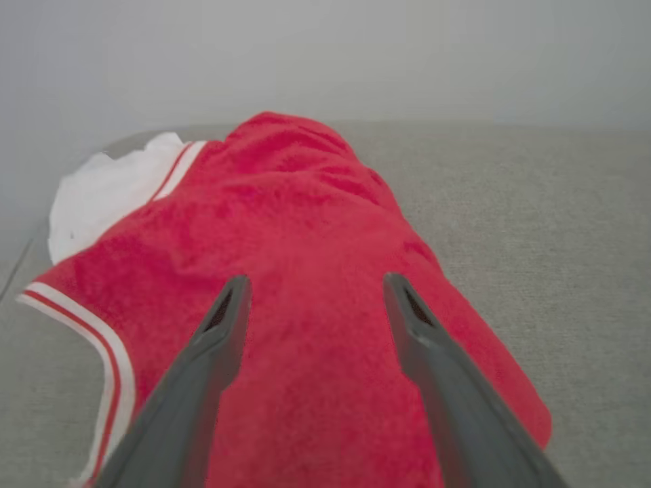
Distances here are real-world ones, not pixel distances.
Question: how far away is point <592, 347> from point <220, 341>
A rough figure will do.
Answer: 22 cm or so.

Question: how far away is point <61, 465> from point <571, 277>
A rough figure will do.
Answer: 34 cm or so.

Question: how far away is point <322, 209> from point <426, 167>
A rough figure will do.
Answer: 12 cm or so.

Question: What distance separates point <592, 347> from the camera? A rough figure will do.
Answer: Depth: 20 cm.

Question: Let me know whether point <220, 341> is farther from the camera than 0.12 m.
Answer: no

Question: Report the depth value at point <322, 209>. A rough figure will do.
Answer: That's 23 cm.

